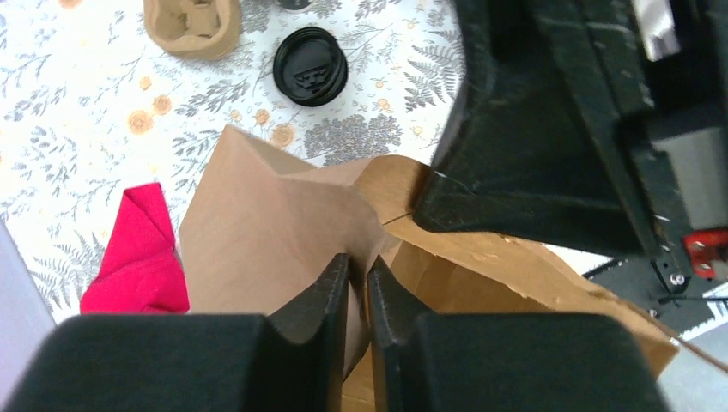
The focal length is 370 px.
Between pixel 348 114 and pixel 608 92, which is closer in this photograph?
pixel 608 92

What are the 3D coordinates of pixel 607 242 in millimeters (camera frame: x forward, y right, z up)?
(101, 66, -9)

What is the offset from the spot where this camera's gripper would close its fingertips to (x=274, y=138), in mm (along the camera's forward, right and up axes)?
(354, -123, 116)

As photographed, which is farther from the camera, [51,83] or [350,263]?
[51,83]

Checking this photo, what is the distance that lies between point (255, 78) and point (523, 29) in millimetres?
496

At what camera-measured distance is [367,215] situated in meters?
0.128

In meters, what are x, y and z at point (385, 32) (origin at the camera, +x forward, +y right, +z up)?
(0.493, 0.027, 0.239)

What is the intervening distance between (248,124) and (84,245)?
29.3cm

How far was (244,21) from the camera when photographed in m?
0.502

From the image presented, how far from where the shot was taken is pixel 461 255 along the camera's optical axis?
160 mm

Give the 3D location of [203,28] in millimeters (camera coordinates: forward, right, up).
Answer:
(469, -208, 233)

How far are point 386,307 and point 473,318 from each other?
0.056m

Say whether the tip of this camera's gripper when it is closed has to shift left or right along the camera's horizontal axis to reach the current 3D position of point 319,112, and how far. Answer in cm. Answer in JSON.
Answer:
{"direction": "left", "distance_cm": 6.0}

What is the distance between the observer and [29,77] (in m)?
0.518

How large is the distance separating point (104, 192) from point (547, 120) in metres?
0.598

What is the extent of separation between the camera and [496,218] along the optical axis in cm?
12.3

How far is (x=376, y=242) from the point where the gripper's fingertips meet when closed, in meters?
0.024

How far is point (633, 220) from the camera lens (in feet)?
0.269

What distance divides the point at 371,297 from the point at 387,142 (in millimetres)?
403

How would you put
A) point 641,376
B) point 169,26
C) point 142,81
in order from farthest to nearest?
point 142,81, point 169,26, point 641,376

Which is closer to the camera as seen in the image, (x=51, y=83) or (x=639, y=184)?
(x=639, y=184)

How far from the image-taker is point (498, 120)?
0.084 metres

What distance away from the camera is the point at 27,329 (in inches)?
20.61

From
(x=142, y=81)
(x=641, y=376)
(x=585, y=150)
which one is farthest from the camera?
(x=142, y=81)

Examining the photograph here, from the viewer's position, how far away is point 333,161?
0.500m

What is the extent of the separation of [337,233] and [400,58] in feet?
1.349

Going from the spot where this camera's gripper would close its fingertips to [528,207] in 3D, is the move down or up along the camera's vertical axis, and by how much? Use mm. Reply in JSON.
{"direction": "up", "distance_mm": 20}
